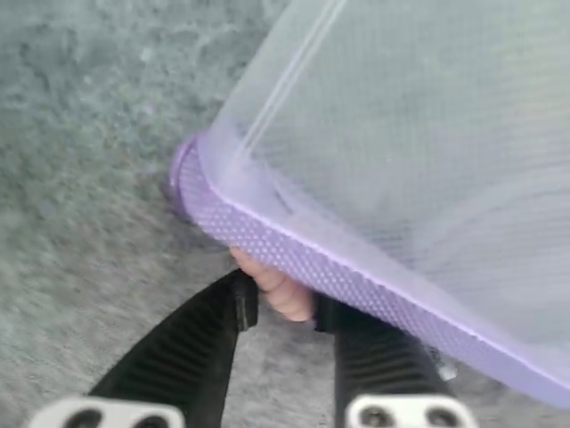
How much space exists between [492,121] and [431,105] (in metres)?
0.019

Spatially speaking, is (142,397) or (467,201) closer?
(142,397)

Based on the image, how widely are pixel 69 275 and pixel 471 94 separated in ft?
0.451

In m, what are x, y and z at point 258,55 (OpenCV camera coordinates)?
(-0.006, -0.041, 0.107)

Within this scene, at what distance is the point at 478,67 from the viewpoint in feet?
0.368

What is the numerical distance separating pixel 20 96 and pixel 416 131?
0.362ft

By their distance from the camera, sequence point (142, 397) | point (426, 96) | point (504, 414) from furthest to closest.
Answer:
1. point (504, 414)
2. point (426, 96)
3. point (142, 397)

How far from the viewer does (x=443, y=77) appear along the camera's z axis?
11.4 cm

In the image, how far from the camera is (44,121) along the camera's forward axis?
0.111m

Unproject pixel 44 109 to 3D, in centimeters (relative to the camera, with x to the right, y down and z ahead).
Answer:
(-6.3, -2.7, 10.9)

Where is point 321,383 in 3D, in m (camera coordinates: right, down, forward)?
(0.016, 0.068, 0.159)

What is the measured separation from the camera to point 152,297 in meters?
0.139

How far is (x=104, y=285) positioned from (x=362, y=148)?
0.096 metres

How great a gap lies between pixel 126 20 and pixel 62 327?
109 mm

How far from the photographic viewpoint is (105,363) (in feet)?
0.512

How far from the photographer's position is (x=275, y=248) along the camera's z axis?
0.097 metres

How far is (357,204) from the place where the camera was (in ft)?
0.405

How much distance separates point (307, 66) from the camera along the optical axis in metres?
0.113

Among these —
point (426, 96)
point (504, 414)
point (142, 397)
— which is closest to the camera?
point (142, 397)

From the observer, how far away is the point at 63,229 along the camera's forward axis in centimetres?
12.7

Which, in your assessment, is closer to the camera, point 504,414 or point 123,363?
point 123,363

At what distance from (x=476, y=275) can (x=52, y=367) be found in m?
0.159

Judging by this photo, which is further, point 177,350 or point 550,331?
point 550,331
